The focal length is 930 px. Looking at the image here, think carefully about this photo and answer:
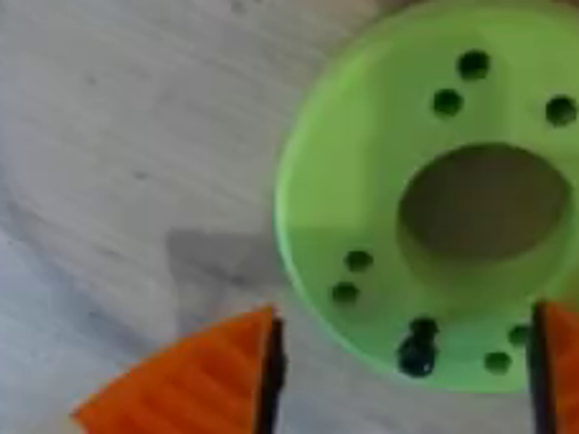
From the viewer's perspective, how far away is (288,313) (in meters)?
0.228

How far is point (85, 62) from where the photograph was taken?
0.672ft

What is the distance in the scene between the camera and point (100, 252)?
22.7 cm

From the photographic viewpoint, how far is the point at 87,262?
0.750ft

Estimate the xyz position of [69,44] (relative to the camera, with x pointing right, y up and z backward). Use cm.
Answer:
(-4.5, 3.6, -20.4)

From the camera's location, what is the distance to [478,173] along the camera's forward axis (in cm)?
20.0

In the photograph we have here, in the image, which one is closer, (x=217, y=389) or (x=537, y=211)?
(x=217, y=389)

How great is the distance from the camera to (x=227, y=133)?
20.8 centimetres

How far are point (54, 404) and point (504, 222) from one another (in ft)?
0.422

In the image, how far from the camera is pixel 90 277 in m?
0.230

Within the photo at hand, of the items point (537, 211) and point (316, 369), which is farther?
point (316, 369)

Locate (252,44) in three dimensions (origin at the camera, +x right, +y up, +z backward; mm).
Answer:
(-7, 36, -198)

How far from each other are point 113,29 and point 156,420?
0.084 m

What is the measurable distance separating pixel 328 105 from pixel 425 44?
2.2cm

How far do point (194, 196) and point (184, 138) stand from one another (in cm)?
1.4

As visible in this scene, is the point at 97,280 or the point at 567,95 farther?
the point at 97,280

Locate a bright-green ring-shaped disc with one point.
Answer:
(488, 204)

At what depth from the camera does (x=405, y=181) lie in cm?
18.9
